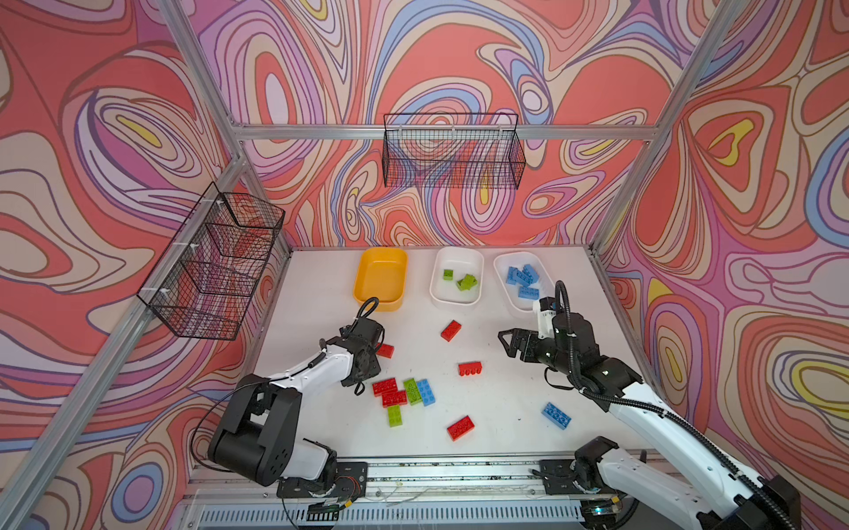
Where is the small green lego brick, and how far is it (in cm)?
(469, 281), 108.9 cm
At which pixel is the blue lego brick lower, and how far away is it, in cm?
(526, 278), 111.6 cm
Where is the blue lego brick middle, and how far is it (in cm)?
(527, 293), 108.5 cm
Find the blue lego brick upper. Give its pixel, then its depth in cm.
(514, 275), 111.4 cm
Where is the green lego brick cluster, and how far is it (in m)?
(414, 394), 0.862 m
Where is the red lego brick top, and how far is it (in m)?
(449, 334), 0.990 m
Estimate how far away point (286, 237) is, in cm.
123.6
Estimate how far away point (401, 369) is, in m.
0.928
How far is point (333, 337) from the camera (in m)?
0.681
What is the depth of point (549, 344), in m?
0.682
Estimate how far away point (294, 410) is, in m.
0.450
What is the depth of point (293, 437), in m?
0.468
